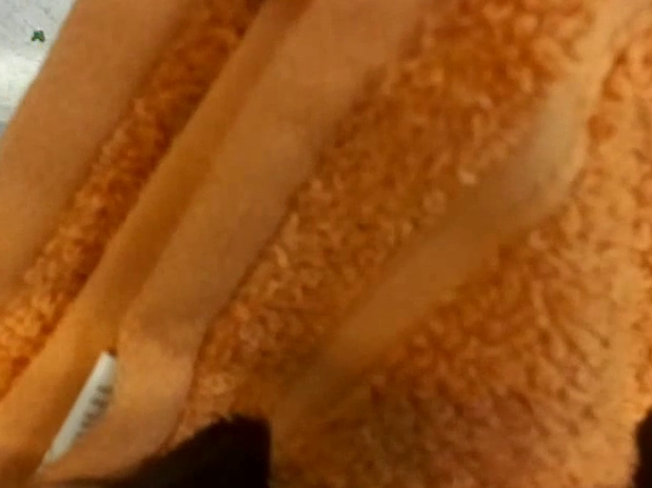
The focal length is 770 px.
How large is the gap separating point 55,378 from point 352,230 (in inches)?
2.09

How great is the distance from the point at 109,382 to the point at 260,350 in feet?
0.079

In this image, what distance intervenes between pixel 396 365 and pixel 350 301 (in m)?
0.012

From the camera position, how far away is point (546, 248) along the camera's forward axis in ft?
0.353

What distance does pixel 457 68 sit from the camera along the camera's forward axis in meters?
0.103

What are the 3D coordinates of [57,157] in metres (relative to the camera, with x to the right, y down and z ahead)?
(-0.041, -0.013, 0.118)

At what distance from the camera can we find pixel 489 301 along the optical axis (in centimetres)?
11.0

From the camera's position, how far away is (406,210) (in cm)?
10.8

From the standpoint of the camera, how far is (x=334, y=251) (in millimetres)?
111

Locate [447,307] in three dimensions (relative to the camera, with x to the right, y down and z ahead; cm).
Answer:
(1.7, 0.9, 11.0)

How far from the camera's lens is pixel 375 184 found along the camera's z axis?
0.108 m

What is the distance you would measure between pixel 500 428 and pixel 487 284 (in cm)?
2.2

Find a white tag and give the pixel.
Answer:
(81, 413)

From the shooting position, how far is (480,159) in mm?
105

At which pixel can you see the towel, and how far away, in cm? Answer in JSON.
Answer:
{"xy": [453, 270], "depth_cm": 10.9}

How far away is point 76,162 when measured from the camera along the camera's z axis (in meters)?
0.118
